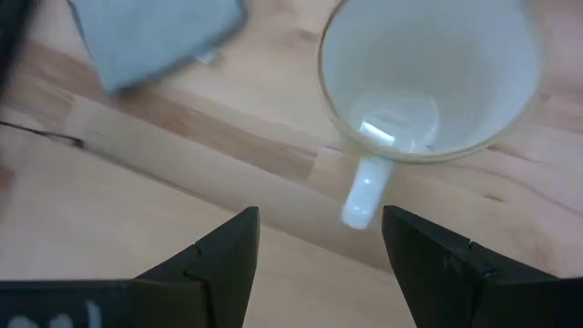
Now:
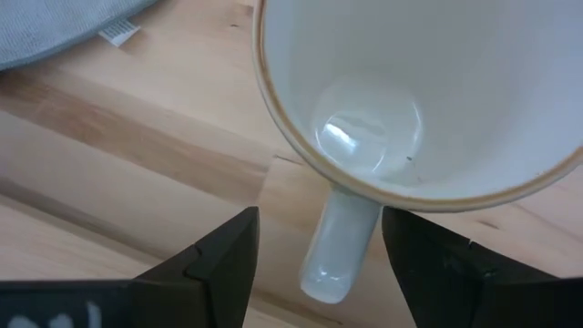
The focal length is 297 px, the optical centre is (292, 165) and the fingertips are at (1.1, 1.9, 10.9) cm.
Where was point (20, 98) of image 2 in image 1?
[138, 104]
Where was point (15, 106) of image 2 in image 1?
[135, 109]
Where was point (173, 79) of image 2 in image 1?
[246, 89]
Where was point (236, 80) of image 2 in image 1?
[295, 89]
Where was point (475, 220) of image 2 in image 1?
[483, 194]
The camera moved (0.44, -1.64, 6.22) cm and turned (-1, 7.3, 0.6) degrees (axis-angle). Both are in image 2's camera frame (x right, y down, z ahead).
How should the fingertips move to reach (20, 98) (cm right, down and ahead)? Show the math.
In image 1: (138, 104)
Lens distortion: small
Without the rotation = (138, 104) rotated by (1, -7.3, -0.6) degrees = (85, 95)
Shift in x = 85 − 20 = 65 px
Pixels from centre = 85 − 292 = -207 px
Depth = (focal length × move right − pixels from centre × move ahead) ÷ shift = (297 × 0.44 − (-207) × 6.22) ÷ 65 = (130.68 − (-1287.54)) ÷ 65 = 1418.22 ÷ 65 = 21.8 cm
Right of the camera ≈ -20.3 cm
Down from the camera ≈ -5.0 cm
From the fingertips = (right, down, depth) − fingertips = (-20.3, -5.0, 21.8) − (1.1, 1.9, 10.9) = (-21.4, -6.9, 10.9) cm
Would the fingertips close on that exact spot? no
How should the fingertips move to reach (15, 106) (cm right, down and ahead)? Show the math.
In image 1: (135, 109)
Lens distortion: small
Without the rotation = (135, 109) rotated by (1, -7.3, -0.6) degrees = (81, 101)
Shift in x = 81 − 15 = 66 px
Pixels from centre = 81 − 292 = -211 px
Depth = (focal length × move right − pixels from centre × move ahead) ÷ shift = (297 × 0.44 − (-211) × 6.22) ÷ 66 = (130.68 − (-1312.42)) ÷ 66 = 1443.1 ÷ 66 = 21.9 cm
Right of the camera ≈ -20.7 cm
Down from the camera ≈ -4.4 cm
From the fingertips = (right, down, depth) − fingertips = (-20.7, -4.4, 21.9) − (1.1, 1.9, 10.9) = (-21.8, -6.3, 11.0) cm
Would the fingertips close on that exact spot? no
